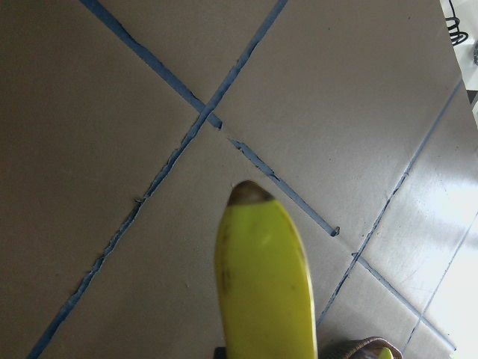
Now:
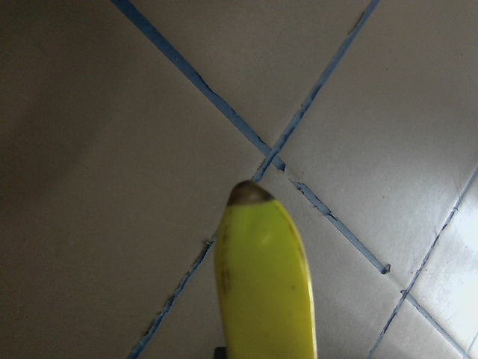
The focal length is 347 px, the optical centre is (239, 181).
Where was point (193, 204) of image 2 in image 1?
[121, 160]
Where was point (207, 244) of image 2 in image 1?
[138, 202]
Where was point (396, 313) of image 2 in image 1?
[348, 275]
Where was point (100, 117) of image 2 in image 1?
[6, 64]
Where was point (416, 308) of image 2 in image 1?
[368, 271]
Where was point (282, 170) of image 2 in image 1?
[219, 128]
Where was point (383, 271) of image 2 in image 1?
[332, 234]
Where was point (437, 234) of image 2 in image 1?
[388, 198]
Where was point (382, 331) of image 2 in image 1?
[334, 293]
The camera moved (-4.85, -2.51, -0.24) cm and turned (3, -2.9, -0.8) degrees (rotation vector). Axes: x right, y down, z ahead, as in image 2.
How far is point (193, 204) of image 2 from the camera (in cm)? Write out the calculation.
Match in image 1: (121, 160)
Lens distortion: small
With the camera's turn undone = (121, 160) rotated by (-3, 2.9, 0.8) degrees = (141, 177)
Disparity in x = 141 - 193 = -52 px
Pixels from centre = 141 - 239 = -98 px
Depth = (focal length · move right - pixels from centre · move ahead) / disparity = (347 · (-4.85) - (-98) · (-0.24)) / (-52) = (-1682.95 - 23.52) / (-52) = -1706.47 / (-52) = 32.8 cm
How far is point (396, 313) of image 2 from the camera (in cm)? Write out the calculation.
Match in image 1: (348, 275)
Lens distortion: small
With the camera's turn undone = (348, 275) rotated by (-3, 2.9, 0.8) degrees = (368, 298)
Disparity in x = 368 - 396 = -28 px
Pixels from centre = 368 - 239 = 129 px
Depth = (focal length · move right - pixels from centre · move ahead) / disparity = (347 · (-4.85) - 129 · (-0.24)) / (-28) = (-1682.95 - (-30.96)) / (-28) = -1651.99 / (-28) = 59.0 cm
